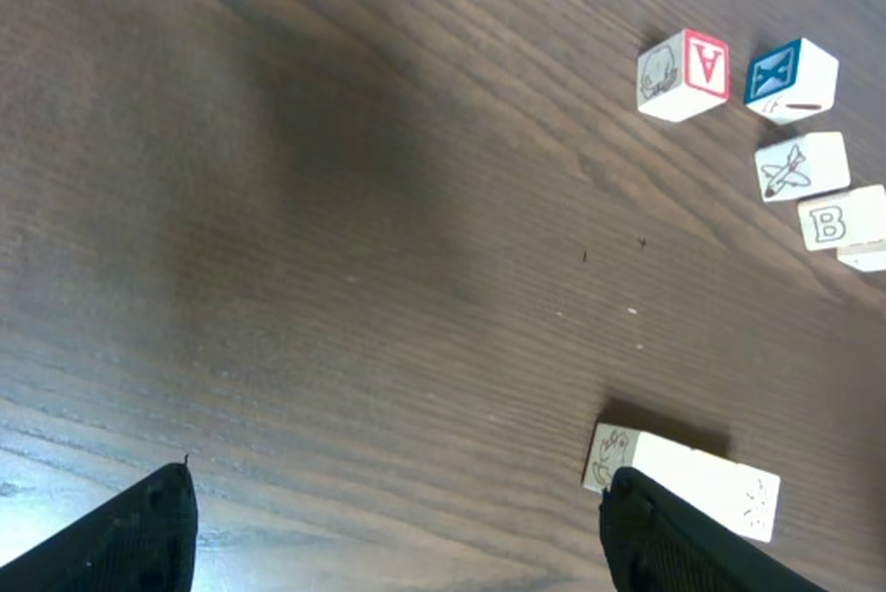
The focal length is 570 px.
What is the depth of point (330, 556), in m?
0.21
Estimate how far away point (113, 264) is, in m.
0.19
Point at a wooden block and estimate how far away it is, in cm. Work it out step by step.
Pixel: (803, 164)
Endpoints: (796, 138), (808, 195)
Apparent size = √((808 - 796)² + (195 - 138)²) = 58 px
Real size ≈ 3.2 cm
Distance from the camera = focal length · real size / apparent size = 570 · 3.2 / 58 = 31.4 cm
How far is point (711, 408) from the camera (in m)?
0.29
